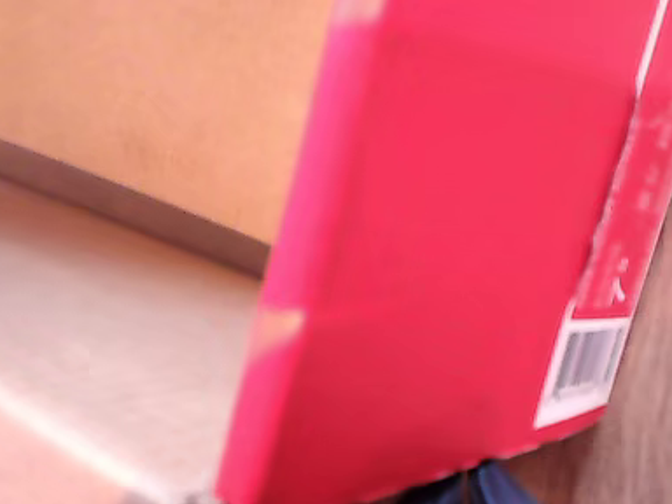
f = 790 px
which one is more distant pixel (613,350) or pixel (415,88) Answer: pixel (613,350)
Does pixel (541,429) lie beyond 30 cm of the camera? Yes or no? Answer: No.
Report the depth value at pixel (20,291). Measure in centimetres. Answer: Its depth is about 15.7 cm.
From where this photo was taken, how far away is pixel (293,483), in centimetres? Answer: Its depth is about 8.4 cm.
Compute the depth of pixel (359,457) in camera coordinates. Measure in centimetres. Answer: 9.2 cm from the camera.
Range to pixel (170,65), in centimetres? Answer: About 25.2 cm from the camera.
